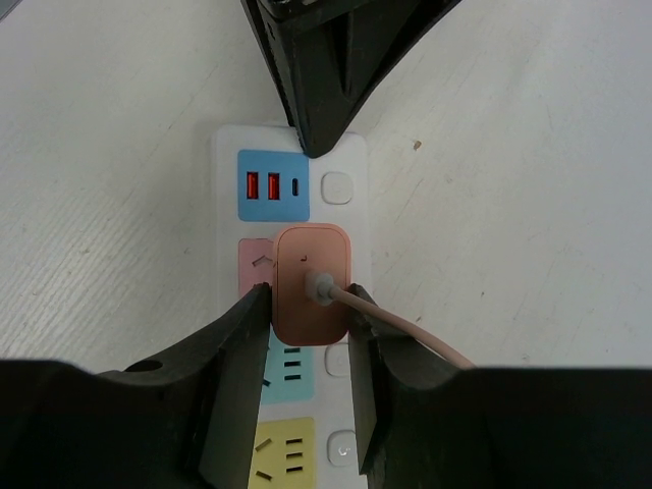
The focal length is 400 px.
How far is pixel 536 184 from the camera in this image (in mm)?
268

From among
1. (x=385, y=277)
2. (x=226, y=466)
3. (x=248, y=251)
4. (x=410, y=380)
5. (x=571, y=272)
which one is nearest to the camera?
(x=410, y=380)

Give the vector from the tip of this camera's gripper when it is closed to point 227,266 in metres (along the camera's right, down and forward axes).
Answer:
(-0.038, -0.009, 0.029)

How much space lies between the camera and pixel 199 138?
21.0cm

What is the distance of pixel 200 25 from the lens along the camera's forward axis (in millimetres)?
214

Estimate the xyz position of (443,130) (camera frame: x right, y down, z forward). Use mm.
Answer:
(74, -76, 251)

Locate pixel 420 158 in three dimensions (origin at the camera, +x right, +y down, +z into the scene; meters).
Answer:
(0.058, -0.057, 0.245)

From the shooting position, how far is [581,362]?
0.267 meters

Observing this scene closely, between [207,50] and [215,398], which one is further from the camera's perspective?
[207,50]

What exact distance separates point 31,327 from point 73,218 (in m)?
0.054

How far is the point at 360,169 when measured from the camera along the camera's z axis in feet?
0.658

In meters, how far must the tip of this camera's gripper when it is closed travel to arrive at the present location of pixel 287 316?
0.015

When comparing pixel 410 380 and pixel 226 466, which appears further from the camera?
pixel 226 466

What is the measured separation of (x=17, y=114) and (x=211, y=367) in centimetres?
18.8

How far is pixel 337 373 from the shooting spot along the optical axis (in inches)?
7.44

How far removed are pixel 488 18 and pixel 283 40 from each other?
211mm

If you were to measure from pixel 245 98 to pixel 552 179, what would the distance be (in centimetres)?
21.0

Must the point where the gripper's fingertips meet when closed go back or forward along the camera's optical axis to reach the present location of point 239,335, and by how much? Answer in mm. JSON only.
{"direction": "back", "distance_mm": 51}

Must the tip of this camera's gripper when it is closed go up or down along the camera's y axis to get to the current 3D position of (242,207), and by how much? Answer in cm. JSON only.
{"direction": "up", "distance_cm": 3.6}

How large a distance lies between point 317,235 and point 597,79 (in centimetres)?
28.0

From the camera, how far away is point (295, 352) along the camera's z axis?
18.4 cm

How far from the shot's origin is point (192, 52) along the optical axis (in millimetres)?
212

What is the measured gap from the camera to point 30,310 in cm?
18.3

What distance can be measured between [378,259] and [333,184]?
0.059m

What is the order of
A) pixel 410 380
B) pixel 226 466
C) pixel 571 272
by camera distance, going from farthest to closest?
pixel 571 272 > pixel 226 466 > pixel 410 380

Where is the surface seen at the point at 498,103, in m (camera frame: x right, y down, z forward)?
(0.115, -0.098, 0.264)

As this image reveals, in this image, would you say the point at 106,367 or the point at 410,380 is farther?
the point at 106,367
